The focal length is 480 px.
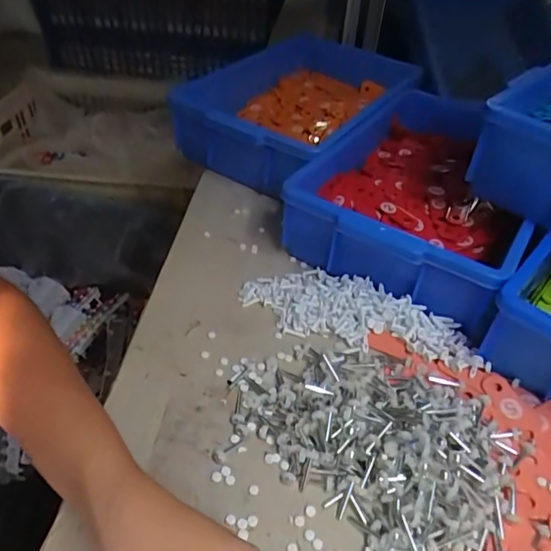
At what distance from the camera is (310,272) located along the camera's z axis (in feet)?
1.79

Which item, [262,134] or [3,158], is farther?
[3,158]

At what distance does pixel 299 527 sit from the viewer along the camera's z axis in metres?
0.35

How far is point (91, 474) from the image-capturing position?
289mm

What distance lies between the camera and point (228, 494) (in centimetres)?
36.8

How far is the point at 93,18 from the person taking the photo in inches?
55.65

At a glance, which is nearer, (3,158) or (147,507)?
(147,507)

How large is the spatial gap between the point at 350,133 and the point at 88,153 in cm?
92.6

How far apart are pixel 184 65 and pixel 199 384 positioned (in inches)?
49.61

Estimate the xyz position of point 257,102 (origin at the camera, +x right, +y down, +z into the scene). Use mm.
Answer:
(-28, -272, 759)

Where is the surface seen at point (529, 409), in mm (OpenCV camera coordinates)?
(225, 119, 427)

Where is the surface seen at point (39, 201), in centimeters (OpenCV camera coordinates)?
(-54.2, -17.0, 110.9)

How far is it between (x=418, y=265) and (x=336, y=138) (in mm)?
232

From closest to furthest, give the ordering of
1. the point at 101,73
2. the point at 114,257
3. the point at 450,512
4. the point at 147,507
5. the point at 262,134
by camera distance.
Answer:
1. the point at 147,507
2. the point at 450,512
3. the point at 262,134
4. the point at 114,257
5. the point at 101,73

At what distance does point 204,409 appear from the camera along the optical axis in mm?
415

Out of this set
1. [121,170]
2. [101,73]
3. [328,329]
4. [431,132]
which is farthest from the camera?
[101,73]

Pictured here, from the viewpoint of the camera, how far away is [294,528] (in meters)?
0.35

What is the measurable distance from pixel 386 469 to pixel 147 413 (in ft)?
0.66

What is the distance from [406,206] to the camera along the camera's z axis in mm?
563

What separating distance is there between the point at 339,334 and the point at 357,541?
0.19m

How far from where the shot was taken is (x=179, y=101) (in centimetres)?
63.3

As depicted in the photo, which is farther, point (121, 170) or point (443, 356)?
point (121, 170)

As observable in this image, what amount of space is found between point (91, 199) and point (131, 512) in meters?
0.95
